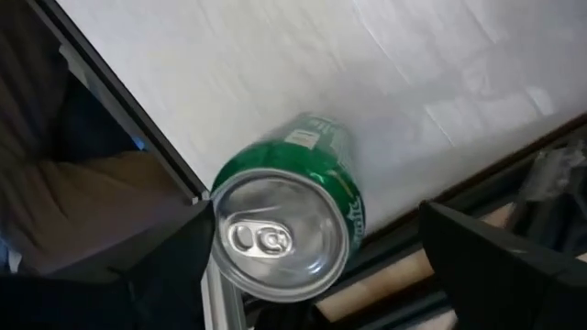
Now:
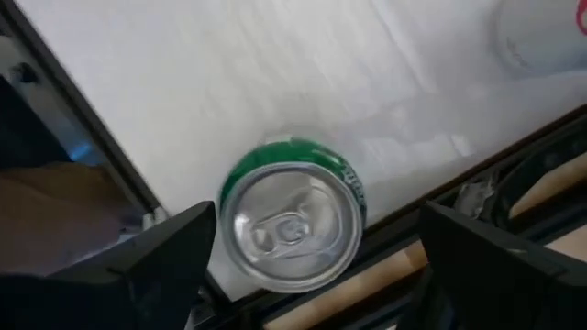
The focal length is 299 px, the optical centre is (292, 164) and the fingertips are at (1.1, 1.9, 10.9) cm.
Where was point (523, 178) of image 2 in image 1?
out of view
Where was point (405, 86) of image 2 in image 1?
[470, 39]
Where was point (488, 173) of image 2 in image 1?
[575, 136]
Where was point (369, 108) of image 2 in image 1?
[427, 70]
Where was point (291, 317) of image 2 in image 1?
[341, 297]
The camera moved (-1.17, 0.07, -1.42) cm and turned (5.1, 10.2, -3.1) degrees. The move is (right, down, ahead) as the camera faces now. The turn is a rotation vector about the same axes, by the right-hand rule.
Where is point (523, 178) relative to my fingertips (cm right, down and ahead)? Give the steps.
In image 1: out of view, so can't triangulate
Estimated depth: about 20.2 cm
Right of the camera: about 15.8 cm
Down from the camera: about 0.9 cm
From the fingertips = (right, down, depth) - fingertips = (15.8, 0.9, 20.2) - (1.1, 1.9, 10.9) = (14.7, -1.0, 9.3) cm
Would closing now pinch that exact spot? no
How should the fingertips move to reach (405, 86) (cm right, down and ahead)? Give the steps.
In image 1: (470, 39)
Lens distortion: small
Without the rotation = (470, 39) rotated by (-5.1, -10.2, 3.1) degrees = (405, 85)
Parallax in y = 85 - 86 = -1 px, too small to triangulate
Estimated depth: about 21.8 cm
Right of the camera = (x - centre x) * depth / focal length = (405 - 292) * 21.8 / 299 = 8.2 cm
Down from the camera = (y - centre y) * depth / focal length = (86 - 164) * 21.8 / 299 = -5.7 cm
From the fingertips = (right, down, depth) - fingertips = (8.2, -5.7, 21.8) - (1.1, 1.9, 10.9) = (7.1, -7.6, 10.9) cm
Would closing now pinch that exact spot? no
